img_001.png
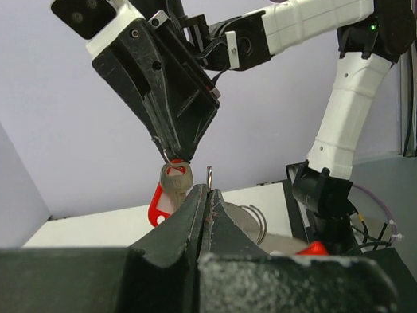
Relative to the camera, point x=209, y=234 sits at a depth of 8.9 cm.
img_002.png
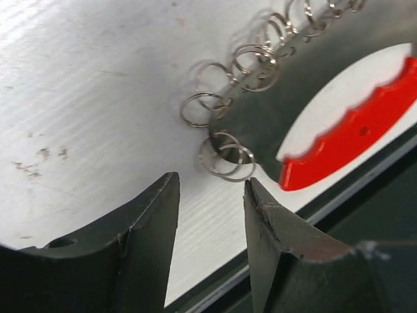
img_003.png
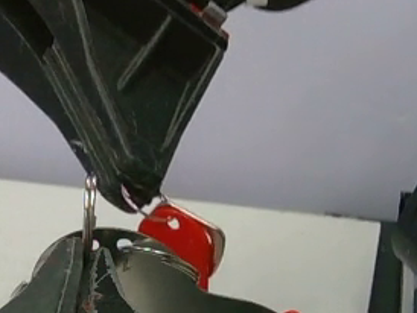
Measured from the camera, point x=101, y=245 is 14.0 cm away.
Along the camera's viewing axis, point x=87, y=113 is 17.7 cm out.
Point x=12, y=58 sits 20.8 cm from the camera.
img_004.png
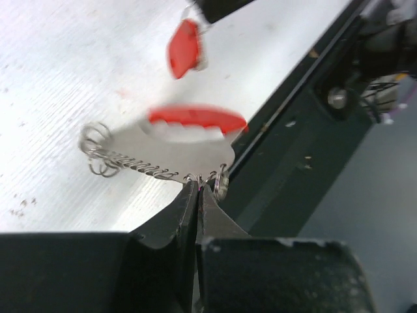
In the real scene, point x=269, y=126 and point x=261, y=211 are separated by 11.1 cm, point to point.
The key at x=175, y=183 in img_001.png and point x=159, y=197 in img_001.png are 1.5 cm apart.
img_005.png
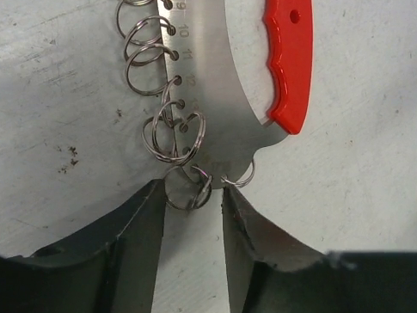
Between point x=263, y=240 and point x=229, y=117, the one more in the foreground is point x=263, y=240.
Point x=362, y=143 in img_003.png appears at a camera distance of 77.5 cm.
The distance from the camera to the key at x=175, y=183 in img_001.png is 21.2 cm.
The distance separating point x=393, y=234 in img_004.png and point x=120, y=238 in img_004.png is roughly 54.0 cm.
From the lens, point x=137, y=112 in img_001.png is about 25.0 cm away.
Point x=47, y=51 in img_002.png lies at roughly 13.4 cm from the camera.
